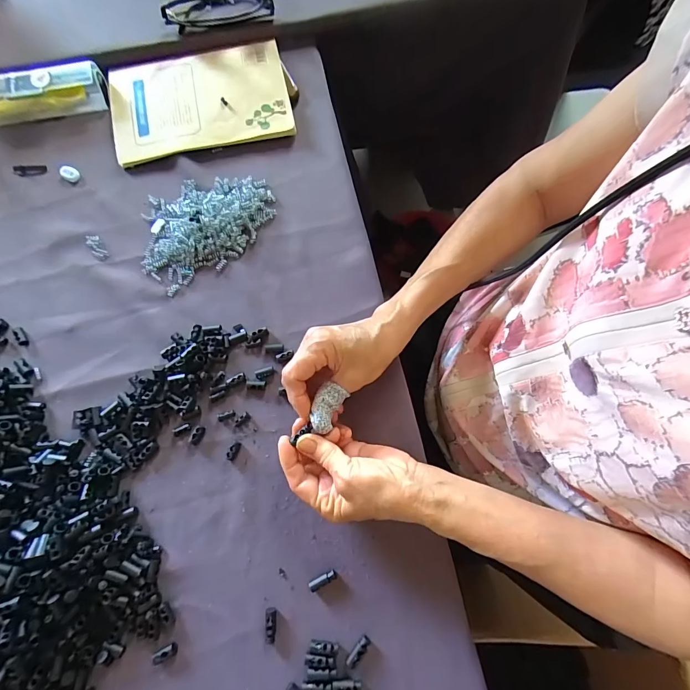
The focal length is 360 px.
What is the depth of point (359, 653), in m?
0.30
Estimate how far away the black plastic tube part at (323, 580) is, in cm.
32.0
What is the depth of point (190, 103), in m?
0.42
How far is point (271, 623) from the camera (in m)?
0.30
